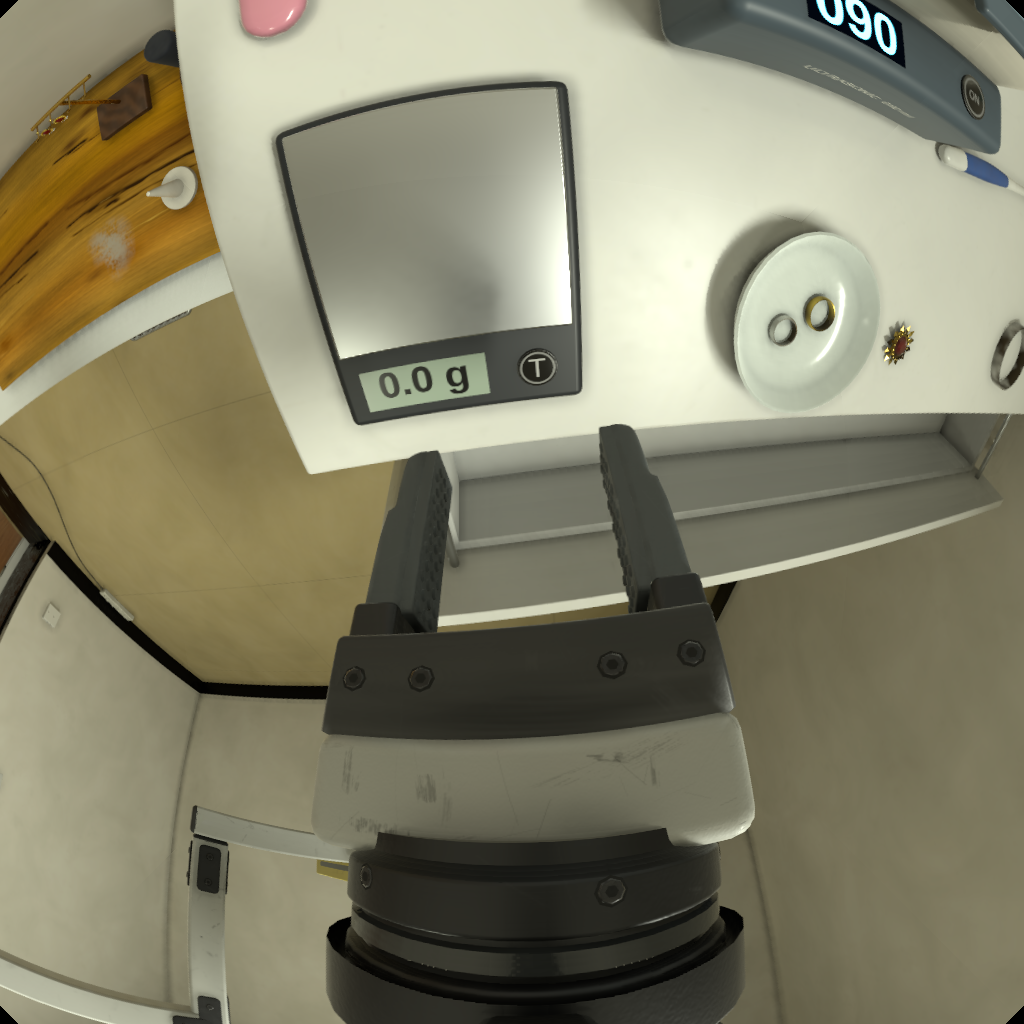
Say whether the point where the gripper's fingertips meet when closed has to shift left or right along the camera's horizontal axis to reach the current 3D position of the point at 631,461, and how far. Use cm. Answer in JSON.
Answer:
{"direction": "right", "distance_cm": 2.8}

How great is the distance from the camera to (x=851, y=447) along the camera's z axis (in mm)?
480

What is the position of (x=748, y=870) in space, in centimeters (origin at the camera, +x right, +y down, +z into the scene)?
(110.1, 166.9, 127.9)

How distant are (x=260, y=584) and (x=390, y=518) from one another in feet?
5.806

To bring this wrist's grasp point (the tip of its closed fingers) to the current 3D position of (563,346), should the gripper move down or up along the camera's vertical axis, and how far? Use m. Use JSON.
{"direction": "up", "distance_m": 0.055}

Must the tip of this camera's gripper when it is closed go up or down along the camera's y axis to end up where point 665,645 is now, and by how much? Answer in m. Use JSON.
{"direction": "down", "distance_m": 0.038}

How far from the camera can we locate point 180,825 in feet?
4.938

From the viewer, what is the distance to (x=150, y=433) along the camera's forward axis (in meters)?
1.000

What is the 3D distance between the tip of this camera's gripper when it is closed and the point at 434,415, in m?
0.097

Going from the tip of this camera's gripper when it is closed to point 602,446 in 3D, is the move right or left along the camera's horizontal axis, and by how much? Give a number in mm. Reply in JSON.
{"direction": "right", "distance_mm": 22}

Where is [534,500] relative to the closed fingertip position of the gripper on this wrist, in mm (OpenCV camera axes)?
(21, 4, 333)

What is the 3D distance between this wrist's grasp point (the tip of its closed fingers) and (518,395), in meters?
0.070

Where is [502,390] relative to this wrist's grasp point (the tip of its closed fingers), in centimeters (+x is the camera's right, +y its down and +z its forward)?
(-0.7, -3.8, 5.7)

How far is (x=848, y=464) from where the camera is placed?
45.6 cm

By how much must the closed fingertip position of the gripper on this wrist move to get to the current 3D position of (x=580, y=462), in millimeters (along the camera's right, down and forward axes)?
(77, -41, 364)

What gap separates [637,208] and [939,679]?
1137 millimetres

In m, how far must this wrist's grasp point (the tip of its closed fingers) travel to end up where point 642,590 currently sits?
0.061

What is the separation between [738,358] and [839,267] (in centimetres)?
8.5

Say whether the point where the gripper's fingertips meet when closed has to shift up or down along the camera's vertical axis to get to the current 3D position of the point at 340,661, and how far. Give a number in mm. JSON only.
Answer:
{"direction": "down", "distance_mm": 44}

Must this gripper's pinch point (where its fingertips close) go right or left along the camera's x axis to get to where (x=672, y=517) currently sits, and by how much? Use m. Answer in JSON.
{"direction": "right", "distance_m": 0.034}
